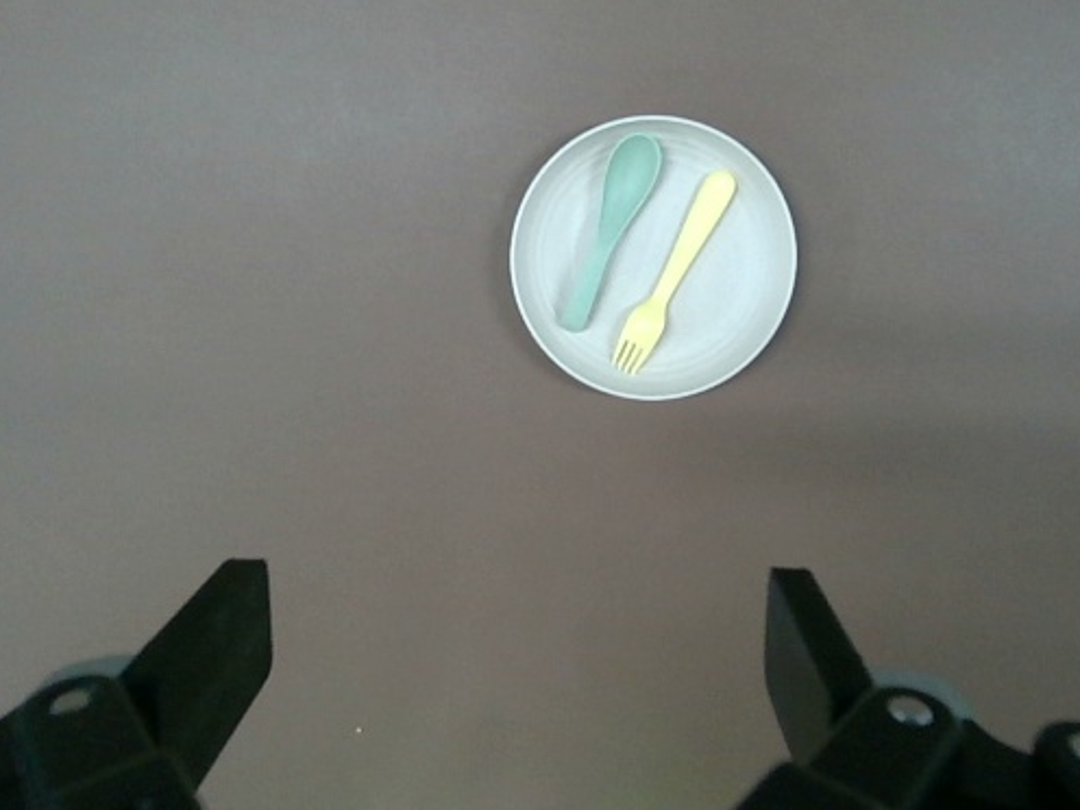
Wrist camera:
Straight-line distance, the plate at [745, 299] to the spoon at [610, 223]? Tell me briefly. Looks like 11.3 centimetres.
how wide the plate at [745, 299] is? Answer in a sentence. I'd estimate 20.3 centimetres.
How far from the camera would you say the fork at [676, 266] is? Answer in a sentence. Its depth is about 60.6 centimetres.
